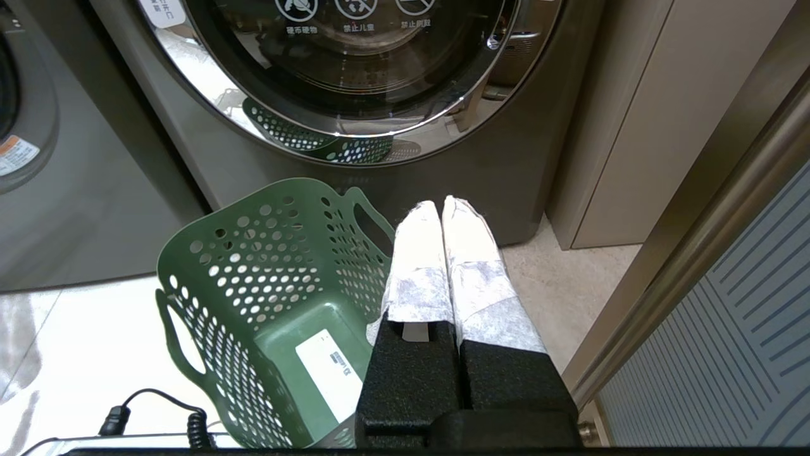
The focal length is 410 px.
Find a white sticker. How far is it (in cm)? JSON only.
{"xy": [336, 379], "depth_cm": 72.6}
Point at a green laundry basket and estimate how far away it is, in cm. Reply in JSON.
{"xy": [274, 268], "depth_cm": 72.2}
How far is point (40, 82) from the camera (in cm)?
58.4
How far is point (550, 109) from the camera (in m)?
0.621
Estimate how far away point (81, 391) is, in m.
0.744
